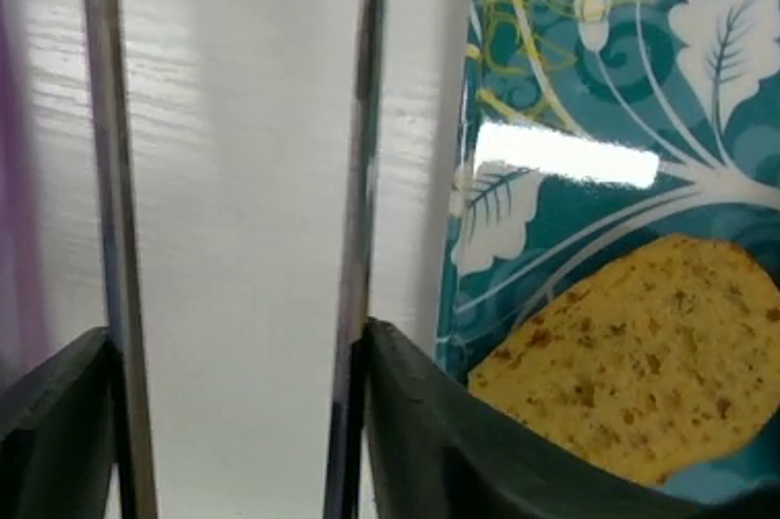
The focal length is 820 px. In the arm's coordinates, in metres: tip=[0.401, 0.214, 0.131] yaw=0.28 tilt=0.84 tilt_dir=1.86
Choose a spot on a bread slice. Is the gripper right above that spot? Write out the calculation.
Bread slice: at (661, 364)
Going straight down, the gripper lands at: (261, 291)
Gap right in the image ≈ 0.106 m
Gap up in the image ≈ -0.019 m
Image right, in the arm's axes = (cos(yaw), sin(yaw)) = (cos(0.28), sin(0.28)) = (0.961, 0.276)
Image up, in the arm's axes = (-sin(yaw), cos(yaw)) = (-0.276, 0.961)
Move = gap right × image right + gap up × image up = 0.106 × (0.961, 0.276) + (-0.019) × (-0.276, 0.961) = (0.107, 0.011) m
New position = tip + move = (0.401, 0.214) + (0.107, 0.011) = (0.508, 0.225) m
Length of the move = √(0.107² + 0.011²) = 0.108 m
Lined up (within 0.02 m)? 0.108 ≥ 0.02, so no
